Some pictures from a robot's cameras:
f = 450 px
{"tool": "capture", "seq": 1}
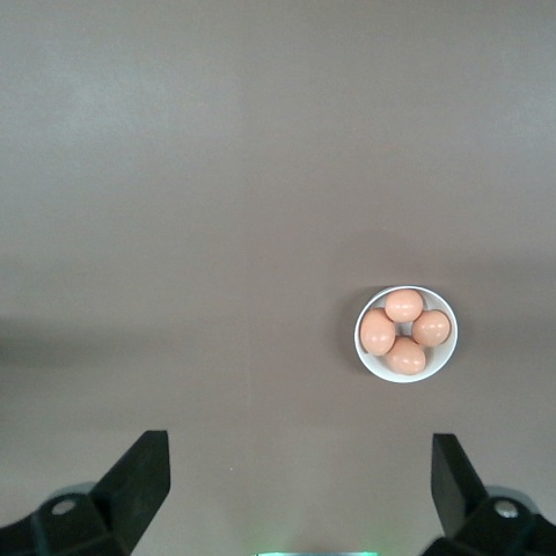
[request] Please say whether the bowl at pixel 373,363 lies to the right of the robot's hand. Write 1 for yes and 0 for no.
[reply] 1
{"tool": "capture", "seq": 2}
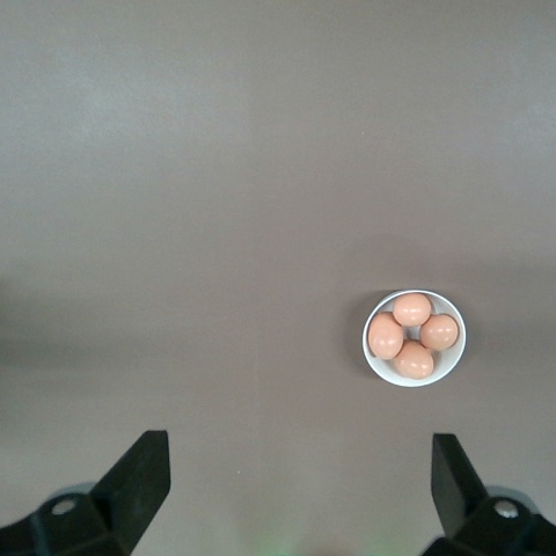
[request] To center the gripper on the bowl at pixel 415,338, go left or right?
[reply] Right.
